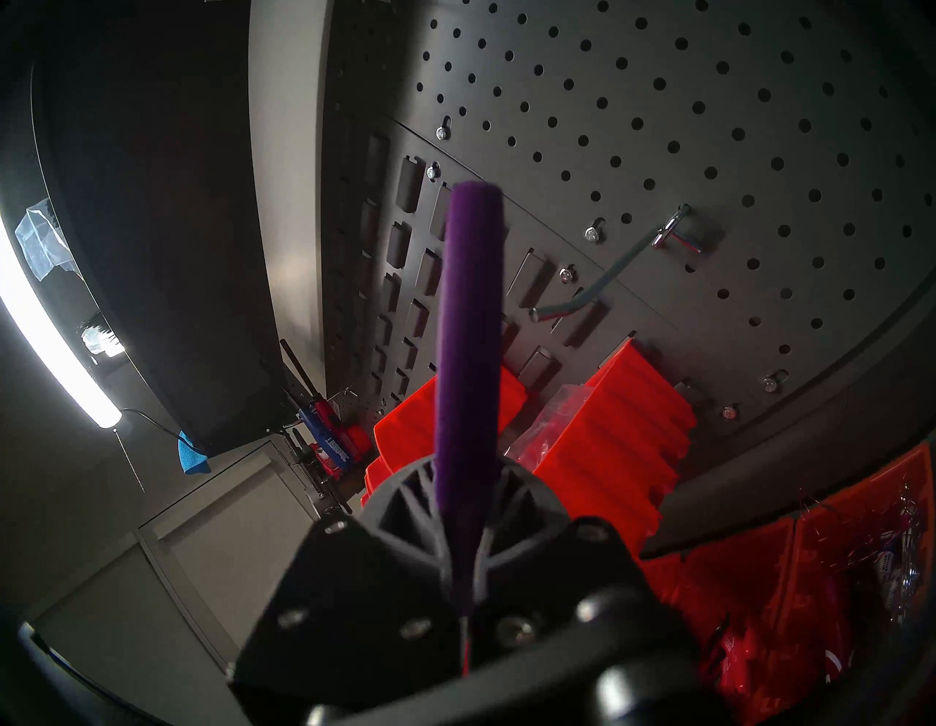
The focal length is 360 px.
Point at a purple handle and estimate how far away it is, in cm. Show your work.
Position in the image: (472, 270)
Opposite edges: (436, 396), (499, 397)
Span in pixels = √((499 − 436)² + (397 − 396)²) = 63 px
Real span ≈ 1.3 cm
Distance from the camera = focal length × real span ÷ span in pixels = 360 × 1.3 ÷ 63 = 7.4 cm
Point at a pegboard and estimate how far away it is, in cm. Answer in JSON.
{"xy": [619, 114], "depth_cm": 19.0}
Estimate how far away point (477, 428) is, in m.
0.077
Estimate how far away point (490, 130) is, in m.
0.251
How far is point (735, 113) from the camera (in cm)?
14.9
